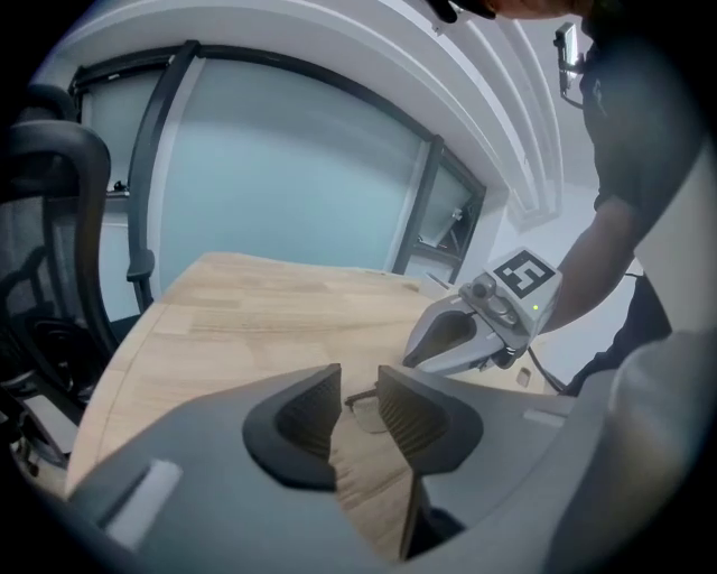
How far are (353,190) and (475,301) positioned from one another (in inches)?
42.32

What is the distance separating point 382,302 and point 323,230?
738 millimetres

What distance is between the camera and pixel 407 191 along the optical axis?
48.01 inches

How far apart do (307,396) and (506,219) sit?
7.974 feet

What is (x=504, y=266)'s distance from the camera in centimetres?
16.3

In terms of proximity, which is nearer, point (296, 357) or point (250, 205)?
point (296, 357)

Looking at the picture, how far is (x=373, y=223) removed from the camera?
3.944 feet

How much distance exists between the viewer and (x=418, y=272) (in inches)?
63.92

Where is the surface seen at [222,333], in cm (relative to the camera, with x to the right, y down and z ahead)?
(-20.5, 7.4, 20.9)

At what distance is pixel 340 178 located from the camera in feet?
3.128

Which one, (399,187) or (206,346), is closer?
(206,346)

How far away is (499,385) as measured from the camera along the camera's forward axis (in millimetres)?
249

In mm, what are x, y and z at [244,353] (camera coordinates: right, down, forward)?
(-154, 94, 195)

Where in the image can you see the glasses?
(366, 413)

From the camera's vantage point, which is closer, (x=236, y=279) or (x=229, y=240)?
(x=236, y=279)

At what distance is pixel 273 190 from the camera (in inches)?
31.75

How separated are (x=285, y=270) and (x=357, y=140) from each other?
3.227 ft

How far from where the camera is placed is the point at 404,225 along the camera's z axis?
1310 mm
